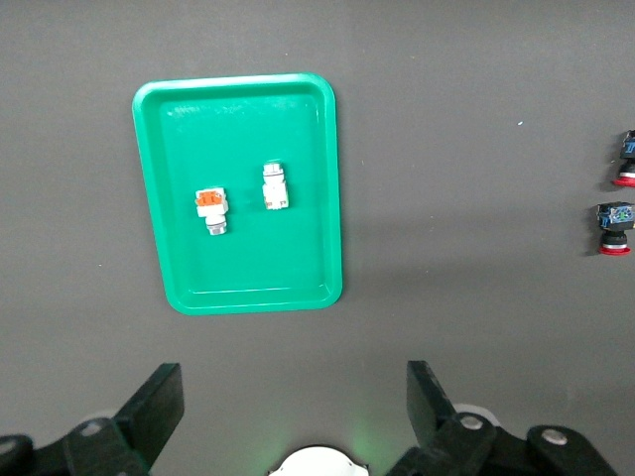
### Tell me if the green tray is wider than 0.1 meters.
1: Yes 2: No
1: Yes

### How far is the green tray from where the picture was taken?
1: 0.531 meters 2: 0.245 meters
1: 0.531 meters

